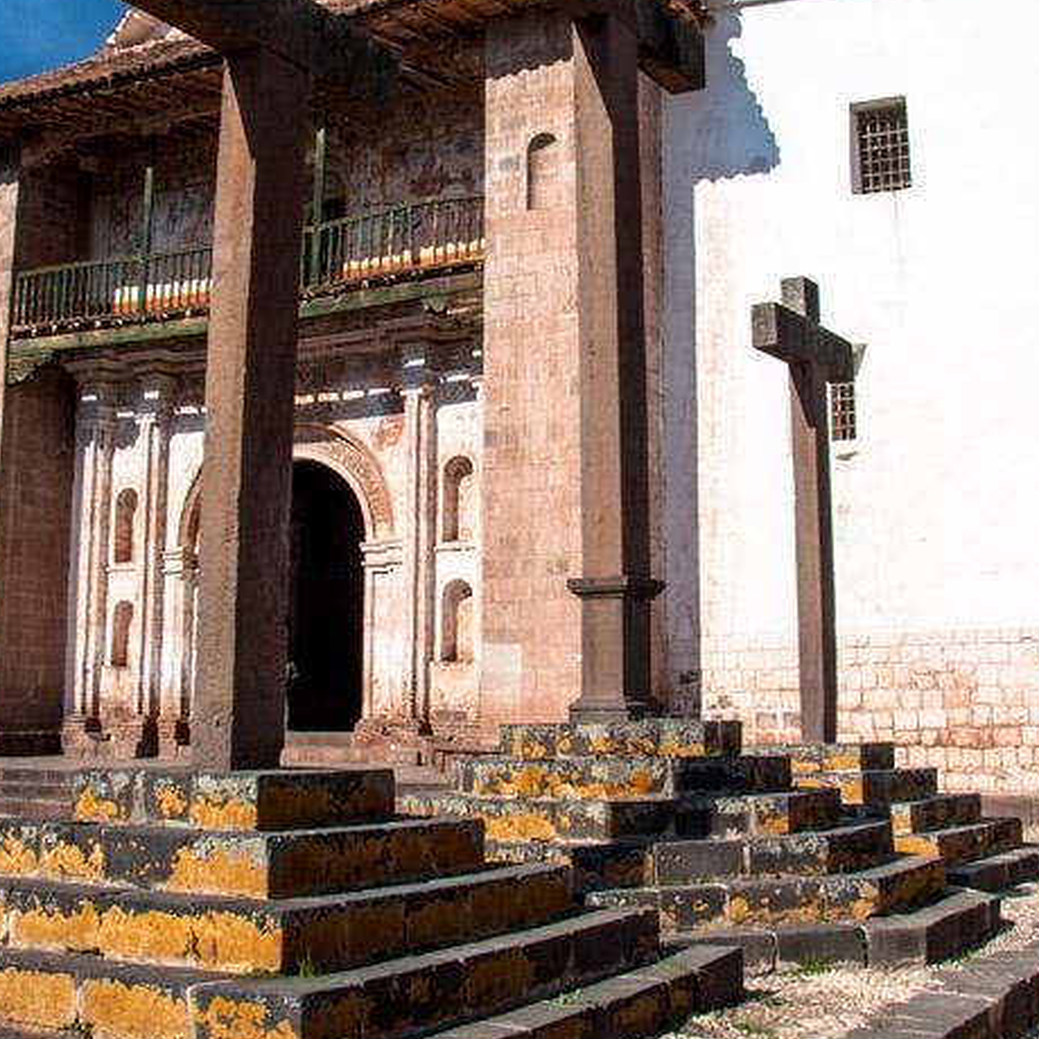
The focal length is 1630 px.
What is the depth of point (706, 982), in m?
5.08
